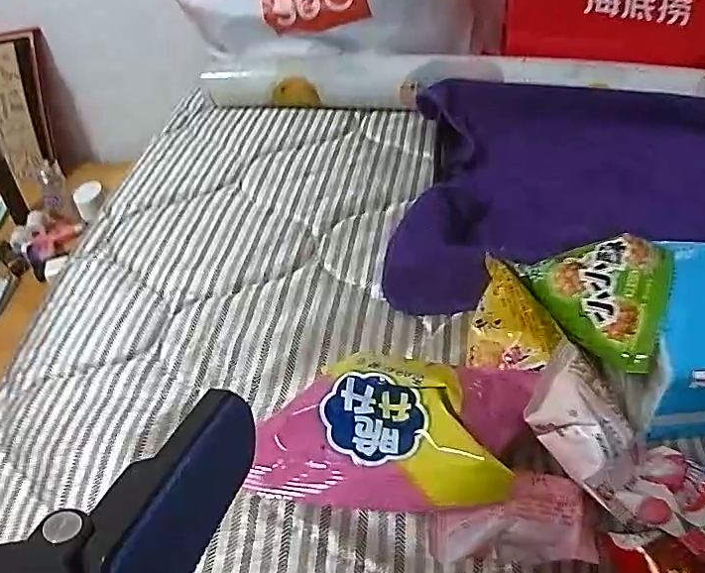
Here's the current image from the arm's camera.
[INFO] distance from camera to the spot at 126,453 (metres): 0.280
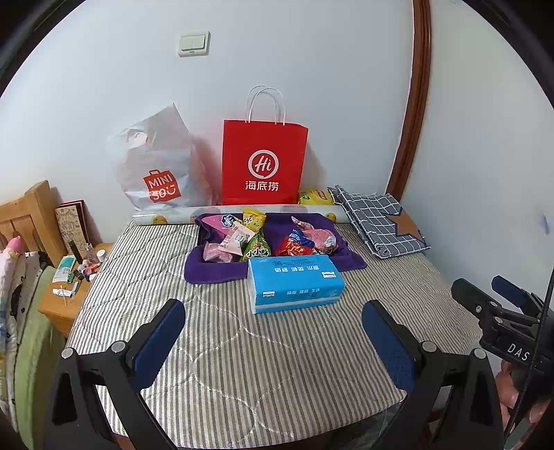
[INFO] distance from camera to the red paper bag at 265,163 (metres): 0.561
